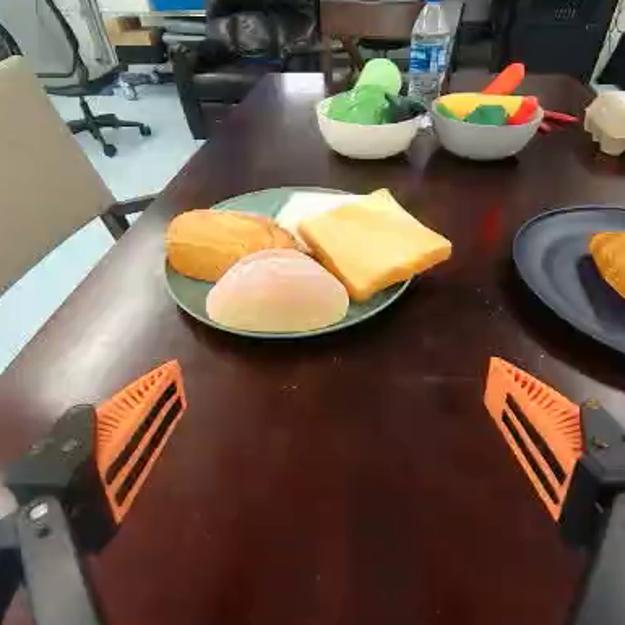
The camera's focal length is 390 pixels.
The estimated length of the pink bun is four inches.
The real width of the pink bun is roughly three inches.
Out of the grey bowl and the brown roll, the one further from the camera is the grey bowl.
The vector from the grey bowl to the dark plate has a length of eleven inches.
Of the brown table and the pink bun, the camera is farther from the pink bun.
